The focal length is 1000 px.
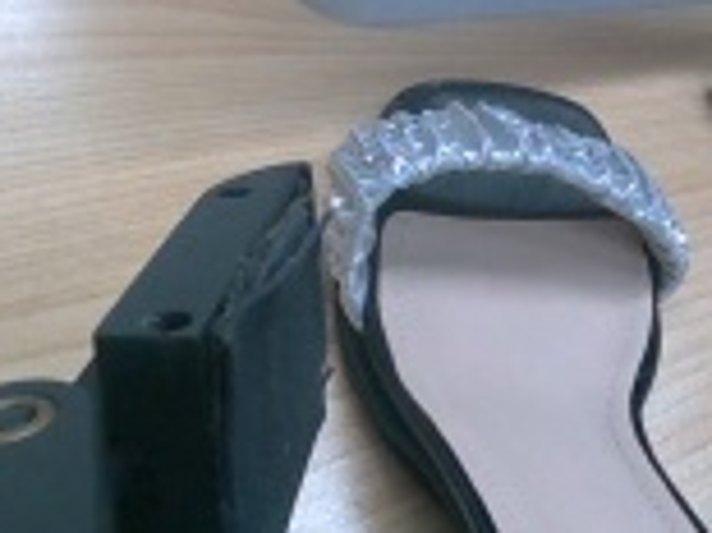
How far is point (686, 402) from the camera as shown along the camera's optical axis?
0.257 m

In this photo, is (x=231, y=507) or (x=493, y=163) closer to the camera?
(x=231, y=507)

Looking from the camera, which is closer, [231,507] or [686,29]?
[231,507]

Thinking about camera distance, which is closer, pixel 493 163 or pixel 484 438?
pixel 484 438

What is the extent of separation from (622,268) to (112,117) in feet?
0.452

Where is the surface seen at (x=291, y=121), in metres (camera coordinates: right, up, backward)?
(-0.017, 0.040, -0.284)

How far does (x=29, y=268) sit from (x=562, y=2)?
0.216m

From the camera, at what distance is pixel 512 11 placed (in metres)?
0.348

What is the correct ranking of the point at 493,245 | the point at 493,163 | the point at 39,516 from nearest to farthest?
the point at 39,516 → the point at 493,163 → the point at 493,245

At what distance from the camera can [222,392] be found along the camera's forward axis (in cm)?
8.0

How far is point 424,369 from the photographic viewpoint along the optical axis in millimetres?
217

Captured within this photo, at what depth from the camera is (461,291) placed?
0.240 meters

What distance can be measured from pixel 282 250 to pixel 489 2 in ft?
0.875

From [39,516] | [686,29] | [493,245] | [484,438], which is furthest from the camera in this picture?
[686,29]

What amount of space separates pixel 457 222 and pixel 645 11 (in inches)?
7.07

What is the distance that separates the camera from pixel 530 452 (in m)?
0.199

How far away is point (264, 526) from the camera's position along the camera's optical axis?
0.090 m

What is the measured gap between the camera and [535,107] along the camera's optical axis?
0.926ft

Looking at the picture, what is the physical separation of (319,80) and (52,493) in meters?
0.239

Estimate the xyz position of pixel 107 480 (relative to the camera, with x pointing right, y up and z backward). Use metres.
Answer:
(-0.017, -0.015, -0.073)

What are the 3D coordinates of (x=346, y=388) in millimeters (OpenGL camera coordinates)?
(-1, -28, -233)

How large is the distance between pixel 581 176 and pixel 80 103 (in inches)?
5.07

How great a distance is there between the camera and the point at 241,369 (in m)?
0.082
